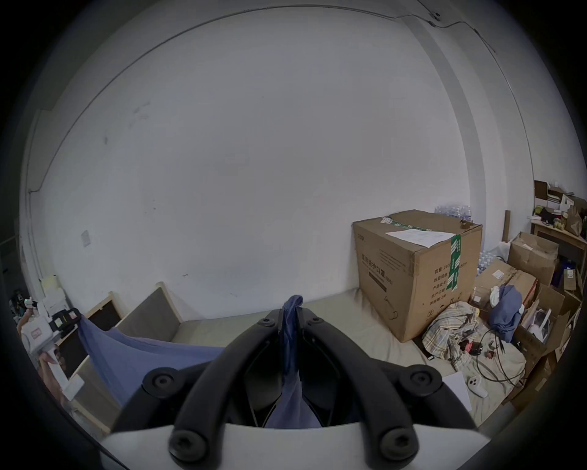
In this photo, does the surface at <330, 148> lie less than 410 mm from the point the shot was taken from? no
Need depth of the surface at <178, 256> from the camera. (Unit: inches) roughly 41.3 in
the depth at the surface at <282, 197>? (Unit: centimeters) roughly 105.4 cm
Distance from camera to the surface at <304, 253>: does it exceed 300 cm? no
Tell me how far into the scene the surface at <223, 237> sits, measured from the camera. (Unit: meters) roughly 1.064 m
